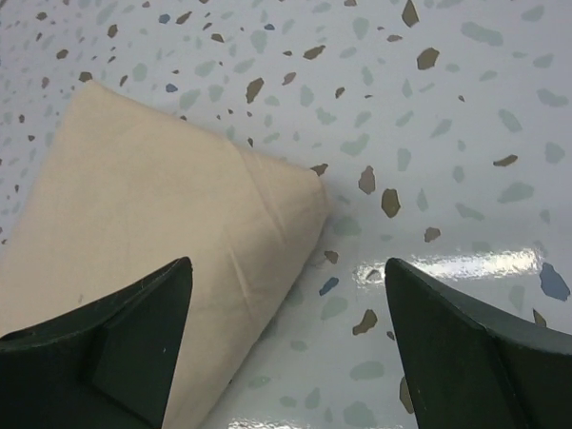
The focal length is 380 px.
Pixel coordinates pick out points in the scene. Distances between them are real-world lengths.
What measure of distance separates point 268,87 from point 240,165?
0.130m

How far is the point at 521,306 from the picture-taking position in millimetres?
207

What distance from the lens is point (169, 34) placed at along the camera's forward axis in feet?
1.258

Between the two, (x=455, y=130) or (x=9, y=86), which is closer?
(x=455, y=130)

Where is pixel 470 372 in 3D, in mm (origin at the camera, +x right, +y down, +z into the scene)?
(39, 34, 78)

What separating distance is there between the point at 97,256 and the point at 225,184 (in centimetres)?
10.2

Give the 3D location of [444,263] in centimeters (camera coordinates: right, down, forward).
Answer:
(9.8, 3.0, 22.9)

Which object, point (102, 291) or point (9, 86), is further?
point (9, 86)

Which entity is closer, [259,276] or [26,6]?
[259,276]

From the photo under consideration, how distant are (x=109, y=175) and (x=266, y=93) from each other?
142 millimetres

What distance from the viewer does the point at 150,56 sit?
385mm

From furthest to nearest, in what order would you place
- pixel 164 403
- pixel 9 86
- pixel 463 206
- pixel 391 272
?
pixel 9 86 → pixel 463 206 → pixel 391 272 → pixel 164 403

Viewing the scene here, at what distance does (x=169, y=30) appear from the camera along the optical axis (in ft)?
1.263

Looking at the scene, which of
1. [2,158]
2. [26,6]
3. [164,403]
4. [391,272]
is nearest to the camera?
[164,403]

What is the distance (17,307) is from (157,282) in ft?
0.701

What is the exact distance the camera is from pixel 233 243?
206 mm

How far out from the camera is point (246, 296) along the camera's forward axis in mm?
211

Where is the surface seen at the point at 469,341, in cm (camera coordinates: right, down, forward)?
(3.9, 2.7, 7.9)

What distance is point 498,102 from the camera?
0.245 metres

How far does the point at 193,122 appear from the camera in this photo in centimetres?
33.8

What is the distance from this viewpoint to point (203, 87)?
1.134 feet

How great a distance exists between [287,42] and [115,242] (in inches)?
8.53

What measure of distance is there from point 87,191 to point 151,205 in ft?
0.192
